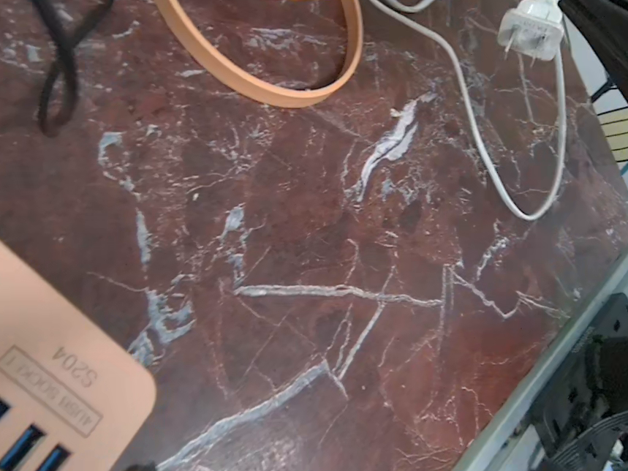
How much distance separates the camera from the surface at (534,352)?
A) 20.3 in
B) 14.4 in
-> B
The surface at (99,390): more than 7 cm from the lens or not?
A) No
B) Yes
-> B
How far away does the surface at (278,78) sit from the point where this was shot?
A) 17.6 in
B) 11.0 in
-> B
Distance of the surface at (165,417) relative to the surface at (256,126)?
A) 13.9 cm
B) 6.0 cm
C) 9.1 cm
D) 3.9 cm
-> A
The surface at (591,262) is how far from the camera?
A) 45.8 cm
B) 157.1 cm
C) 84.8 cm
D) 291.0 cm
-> A
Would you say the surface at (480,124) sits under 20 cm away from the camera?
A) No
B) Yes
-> A
